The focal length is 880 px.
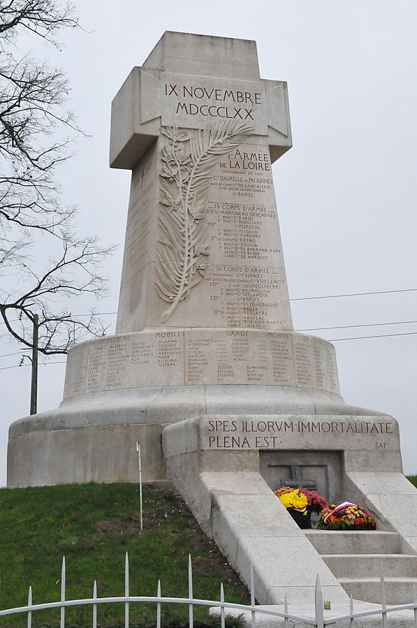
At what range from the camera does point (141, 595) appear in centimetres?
818

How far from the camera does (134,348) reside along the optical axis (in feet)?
45.6

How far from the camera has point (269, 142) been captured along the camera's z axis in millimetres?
15742

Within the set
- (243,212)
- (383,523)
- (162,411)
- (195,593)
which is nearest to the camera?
(195,593)

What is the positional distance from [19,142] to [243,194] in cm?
509

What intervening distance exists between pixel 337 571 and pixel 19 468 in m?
6.40

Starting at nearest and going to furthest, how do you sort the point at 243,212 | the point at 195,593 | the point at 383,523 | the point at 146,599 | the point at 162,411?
the point at 146,599
the point at 195,593
the point at 383,523
the point at 162,411
the point at 243,212

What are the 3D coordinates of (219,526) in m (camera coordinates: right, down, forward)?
(0.13, 2.38, 9.90)

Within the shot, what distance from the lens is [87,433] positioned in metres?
13.1

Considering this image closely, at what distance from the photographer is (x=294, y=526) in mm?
9672

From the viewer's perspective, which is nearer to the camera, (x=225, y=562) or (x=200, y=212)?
(x=225, y=562)

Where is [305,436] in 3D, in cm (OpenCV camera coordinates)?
(124, 156, 1131)

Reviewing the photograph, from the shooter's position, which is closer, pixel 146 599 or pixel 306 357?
pixel 146 599

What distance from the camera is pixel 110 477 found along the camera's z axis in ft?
41.9

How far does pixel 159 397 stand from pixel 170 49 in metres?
6.38

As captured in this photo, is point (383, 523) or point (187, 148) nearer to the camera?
point (383, 523)

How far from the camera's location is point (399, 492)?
11.1 meters

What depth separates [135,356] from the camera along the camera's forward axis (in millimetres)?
13859

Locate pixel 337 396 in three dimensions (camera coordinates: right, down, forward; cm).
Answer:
(220, 141, 1508)

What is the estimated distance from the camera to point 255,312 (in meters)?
14.6

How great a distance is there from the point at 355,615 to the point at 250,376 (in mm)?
9123

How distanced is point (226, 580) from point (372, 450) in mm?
3484

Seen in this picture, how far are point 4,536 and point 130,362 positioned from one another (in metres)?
4.29
